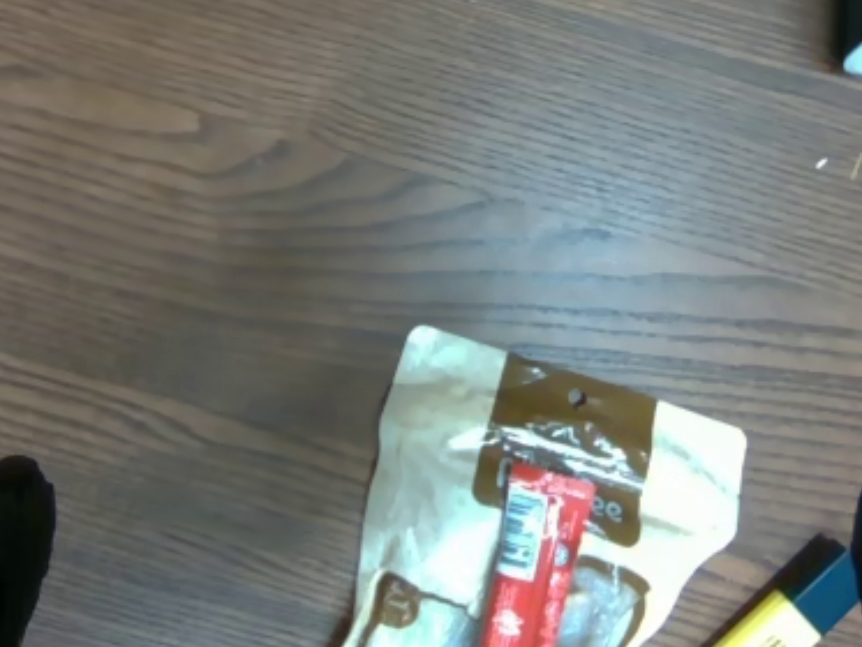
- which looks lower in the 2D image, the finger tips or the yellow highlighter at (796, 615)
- In the 2D image, the yellow highlighter at (796, 615) appears lower than the finger tips.
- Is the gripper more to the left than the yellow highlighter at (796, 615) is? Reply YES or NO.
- YES
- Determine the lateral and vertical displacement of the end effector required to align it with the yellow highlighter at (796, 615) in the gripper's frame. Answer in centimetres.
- It's 14.8 centimetres right and 20.8 centimetres down.
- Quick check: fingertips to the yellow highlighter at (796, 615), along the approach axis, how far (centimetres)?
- About 14.1 centimetres, forward only.
